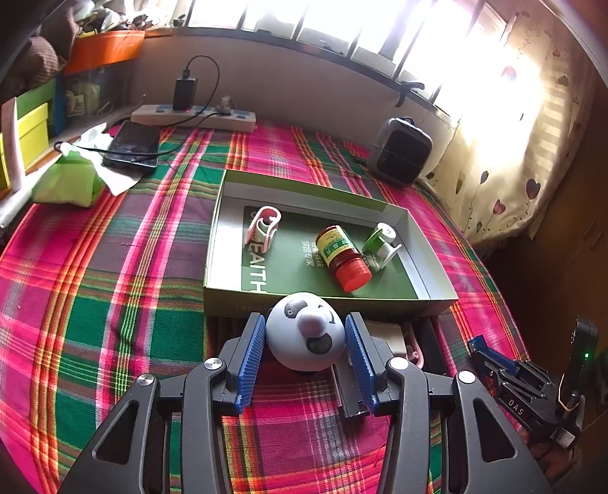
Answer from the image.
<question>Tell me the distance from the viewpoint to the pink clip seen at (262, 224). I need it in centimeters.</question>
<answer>The depth is 21.1 cm.</answer>
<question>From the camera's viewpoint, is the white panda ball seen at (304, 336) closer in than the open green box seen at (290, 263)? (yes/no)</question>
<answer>yes</answer>
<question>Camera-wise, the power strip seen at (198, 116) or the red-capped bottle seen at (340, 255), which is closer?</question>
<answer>Going with the red-capped bottle.</answer>
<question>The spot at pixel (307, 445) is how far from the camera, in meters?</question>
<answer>It's roughly 0.114 m from the lens.</answer>
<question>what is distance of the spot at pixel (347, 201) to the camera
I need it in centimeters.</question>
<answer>It's roughly 27.5 cm from the lens.</answer>
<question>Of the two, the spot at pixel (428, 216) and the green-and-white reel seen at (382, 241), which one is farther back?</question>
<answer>The spot at pixel (428, 216) is deeper.</answer>
